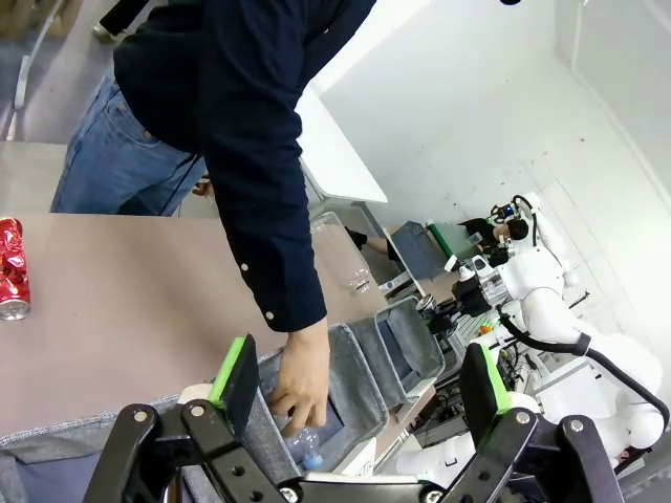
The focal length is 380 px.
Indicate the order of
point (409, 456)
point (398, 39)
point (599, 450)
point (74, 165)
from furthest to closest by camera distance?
point (398, 39), point (409, 456), point (74, 165), point (599, 450)

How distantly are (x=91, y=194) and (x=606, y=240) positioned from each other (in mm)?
3337

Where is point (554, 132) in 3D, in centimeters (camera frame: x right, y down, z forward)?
(189.6, -108.0, 280.1)

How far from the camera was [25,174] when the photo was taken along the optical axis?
123.8 cm

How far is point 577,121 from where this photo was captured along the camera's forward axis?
2675 mm

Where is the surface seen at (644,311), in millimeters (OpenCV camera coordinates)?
(2543, 451, 2372)

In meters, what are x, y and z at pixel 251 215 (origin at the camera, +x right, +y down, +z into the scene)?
(-0.101, -0.050, 0.449)

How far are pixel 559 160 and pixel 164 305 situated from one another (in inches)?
128.19

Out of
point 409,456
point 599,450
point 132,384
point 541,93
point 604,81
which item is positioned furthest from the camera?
point 541,93

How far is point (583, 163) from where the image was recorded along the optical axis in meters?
2.674

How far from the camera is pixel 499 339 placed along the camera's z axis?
2022 mm

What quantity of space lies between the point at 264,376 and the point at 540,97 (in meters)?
3.376

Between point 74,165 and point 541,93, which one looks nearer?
point 74,165

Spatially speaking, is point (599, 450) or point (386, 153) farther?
point (386, 153)

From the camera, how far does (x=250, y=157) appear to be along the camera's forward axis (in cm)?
42.5

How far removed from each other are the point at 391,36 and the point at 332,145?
0.897 metres

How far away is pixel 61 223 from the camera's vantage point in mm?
482

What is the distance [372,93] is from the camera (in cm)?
237.0

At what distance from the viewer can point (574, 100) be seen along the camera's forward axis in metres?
2.671

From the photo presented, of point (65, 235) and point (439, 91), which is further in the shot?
point (439, 91)

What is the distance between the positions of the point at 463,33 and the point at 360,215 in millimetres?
2033

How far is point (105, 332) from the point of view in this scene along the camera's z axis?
1.503 ft

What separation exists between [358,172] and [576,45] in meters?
2.436
